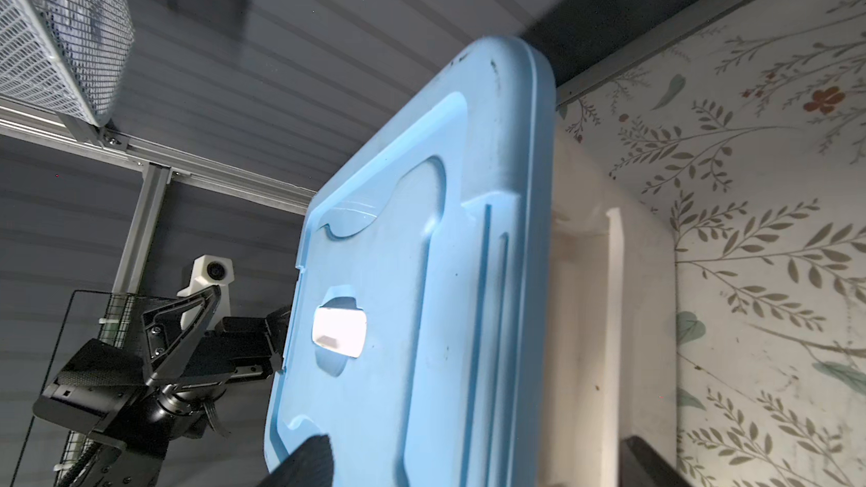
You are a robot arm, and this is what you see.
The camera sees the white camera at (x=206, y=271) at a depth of 39.4 centimetres.
